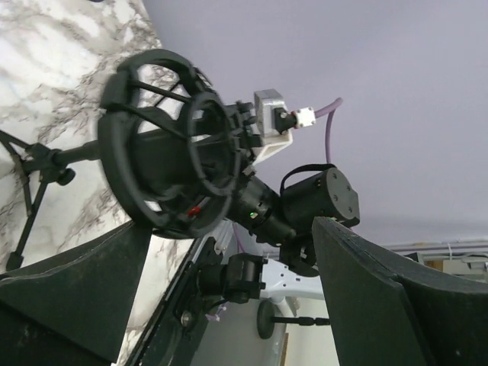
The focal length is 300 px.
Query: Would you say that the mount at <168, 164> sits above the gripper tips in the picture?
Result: Yes
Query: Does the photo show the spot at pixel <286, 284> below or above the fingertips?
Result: Below
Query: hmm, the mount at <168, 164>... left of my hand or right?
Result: Left
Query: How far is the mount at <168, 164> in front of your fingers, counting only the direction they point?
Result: 0.015 metres
